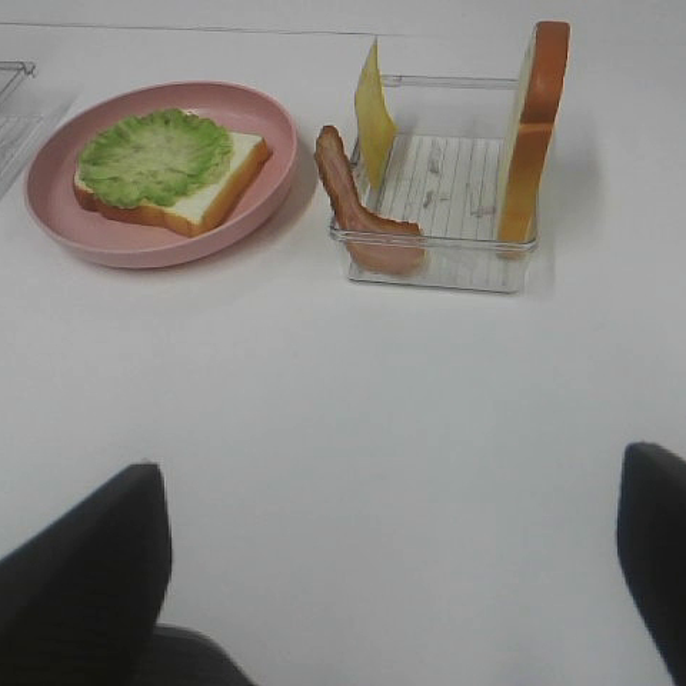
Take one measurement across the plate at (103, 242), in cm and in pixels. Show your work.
True span ≈ 19.9 cm
Edge pixels: (28, 202), (297, 149)
Span in pixels = √((297 − 28)² + (202 − 149)²) = 274 px
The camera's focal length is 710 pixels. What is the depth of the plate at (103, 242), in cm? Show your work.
Depth = focal length × true span ÷ span in pixels = 710 × 19.9 ÷ 274 = 51.6 cm
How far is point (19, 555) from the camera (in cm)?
8.8
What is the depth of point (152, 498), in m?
0.11
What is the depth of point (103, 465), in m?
0.41
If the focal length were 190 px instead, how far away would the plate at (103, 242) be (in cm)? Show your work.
Depth = focal length × true span ÷ span in pixels = 190 × 19.9 ÷ 274 = 13.8 cm
